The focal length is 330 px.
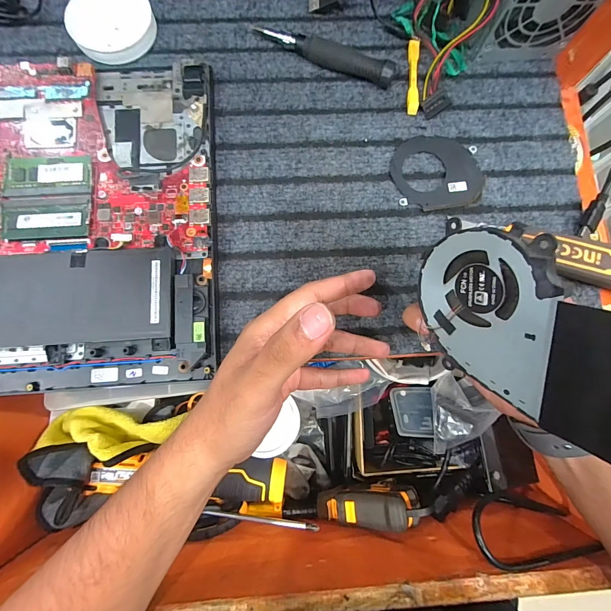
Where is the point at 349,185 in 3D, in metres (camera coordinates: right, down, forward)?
(0.040, -0.110, 0.304)

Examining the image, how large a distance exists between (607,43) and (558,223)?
0.501 ft

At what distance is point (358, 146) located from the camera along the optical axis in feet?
1.019

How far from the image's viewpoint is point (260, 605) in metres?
0.253

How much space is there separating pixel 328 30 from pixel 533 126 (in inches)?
8.69

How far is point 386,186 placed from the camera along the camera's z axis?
0.304 meters

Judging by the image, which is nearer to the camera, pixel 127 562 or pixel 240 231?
pixel 127 562

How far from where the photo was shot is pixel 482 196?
302mm

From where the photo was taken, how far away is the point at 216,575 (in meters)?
0.282

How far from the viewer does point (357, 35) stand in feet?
1.083

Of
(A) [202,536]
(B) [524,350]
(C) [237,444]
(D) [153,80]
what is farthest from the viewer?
(A) [202,536]

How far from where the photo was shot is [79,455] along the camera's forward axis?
34.9 centimetres

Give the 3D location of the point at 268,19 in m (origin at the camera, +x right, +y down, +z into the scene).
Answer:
(-0.037, -0.288, 0.332)

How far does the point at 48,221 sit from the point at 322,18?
0.324 m

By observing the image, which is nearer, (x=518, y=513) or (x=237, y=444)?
(x=237, y=444)

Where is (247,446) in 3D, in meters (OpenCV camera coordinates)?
(-0.032, 0.078, 0.183)

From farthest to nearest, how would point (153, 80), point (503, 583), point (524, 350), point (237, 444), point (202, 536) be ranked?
point (202, 536) → point (153, 80) → point (503, 583) → point (237, 444) → point (524, 350)

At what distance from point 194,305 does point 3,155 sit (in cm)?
21.2

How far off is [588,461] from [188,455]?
0.249 metres

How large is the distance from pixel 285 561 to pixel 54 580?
0.580 ft

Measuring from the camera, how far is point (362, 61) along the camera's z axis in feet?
0.994

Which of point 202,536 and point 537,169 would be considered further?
point 202,536

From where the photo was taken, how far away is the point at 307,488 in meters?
0.382
